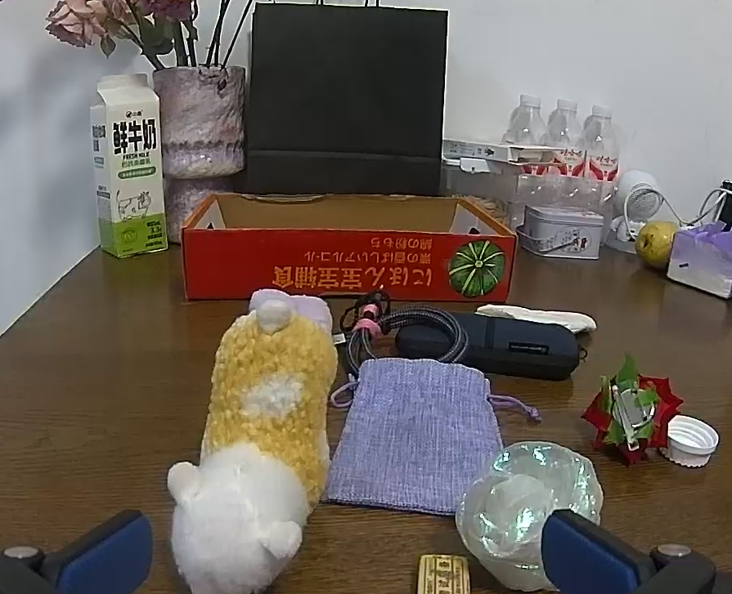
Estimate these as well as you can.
**Determine the distance from the point at 421,197 to the point at 99,90.
A. 0.441 m B. 1.129 m C. 1.806 m D. 0.706 m**
A

**The point at 442,556 and the point at 136,257: which of them is farther from the lens?
A. the point at 442,556 B. the point at 136,257**
B

**More than 0.47 m between the camera and the point at 679,178?
A. No B. Yes**
B

**is the point at 639,41 closer than 0.5 m to the camera
A. Yes B. No**
B

**What's the depth of the point at 99,90 in this frame?
A. 1.419 m B. 0.330 m C. 0.159 m D. 0.684 m**
D

